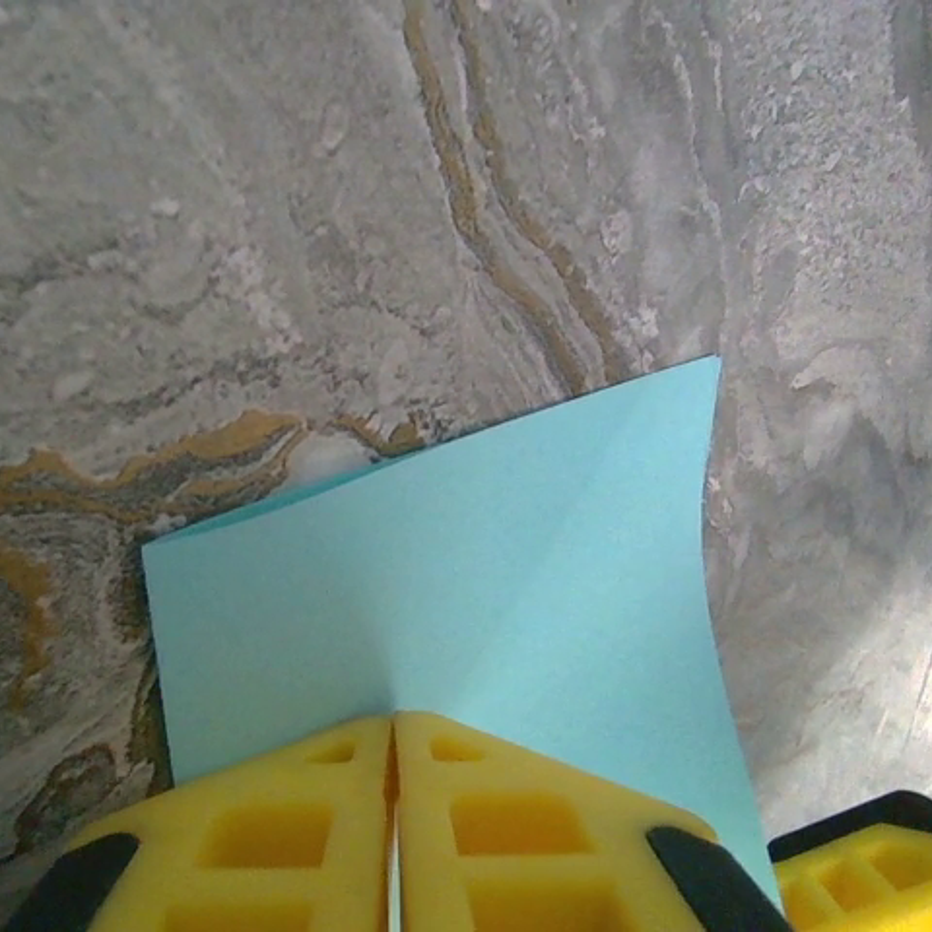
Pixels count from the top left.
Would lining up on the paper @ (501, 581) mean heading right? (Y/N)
Y
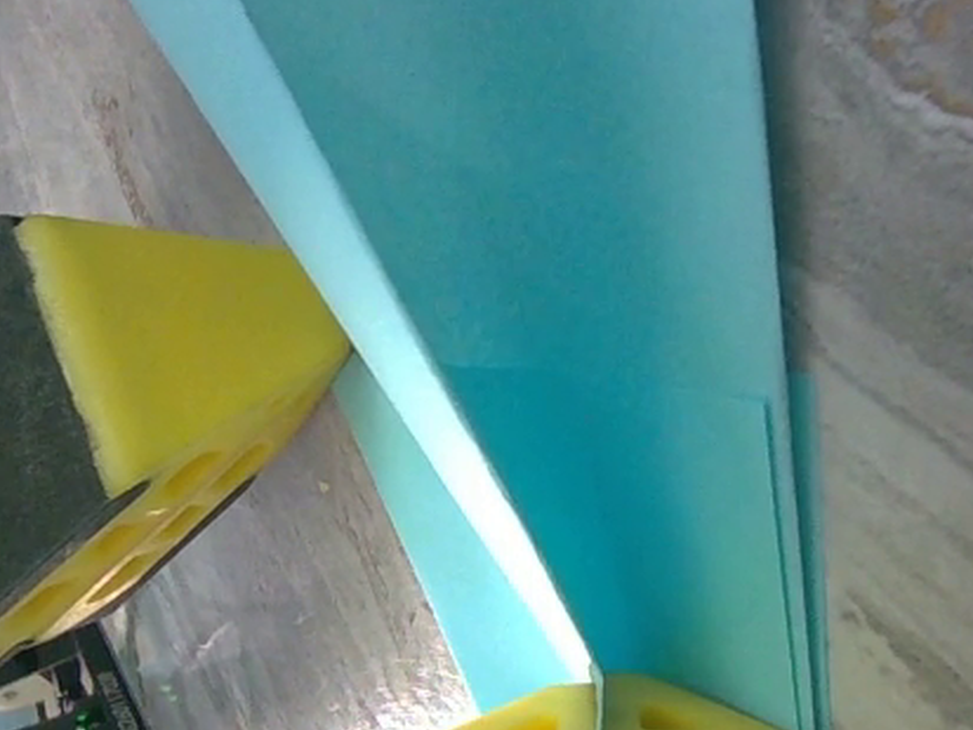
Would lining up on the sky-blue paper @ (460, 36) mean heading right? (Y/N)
N
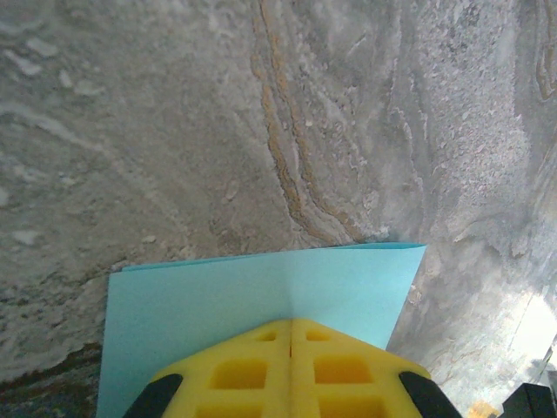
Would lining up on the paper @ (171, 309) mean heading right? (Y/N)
N
